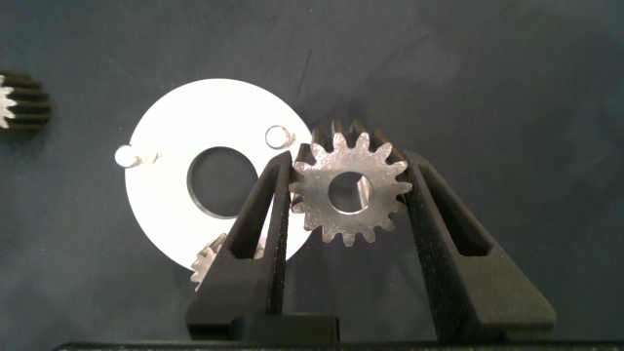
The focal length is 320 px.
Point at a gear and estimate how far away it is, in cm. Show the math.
Pixel: (347, 160)
Edge pixels: (322, 229), (380, 137)
Apparent span = sqrt((380 - 322)^2 + (229 - 137)^2) = 109 px
Real span ≈ 3.8 cm
Depth = focal length * real span / apparent span = 320 * 3.8 / 109 = 11.2 cm
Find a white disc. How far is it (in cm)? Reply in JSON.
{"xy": [217, 112], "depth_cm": 20.7}
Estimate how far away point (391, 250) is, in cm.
22.3
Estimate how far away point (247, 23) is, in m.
0.202
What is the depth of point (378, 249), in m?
0.223
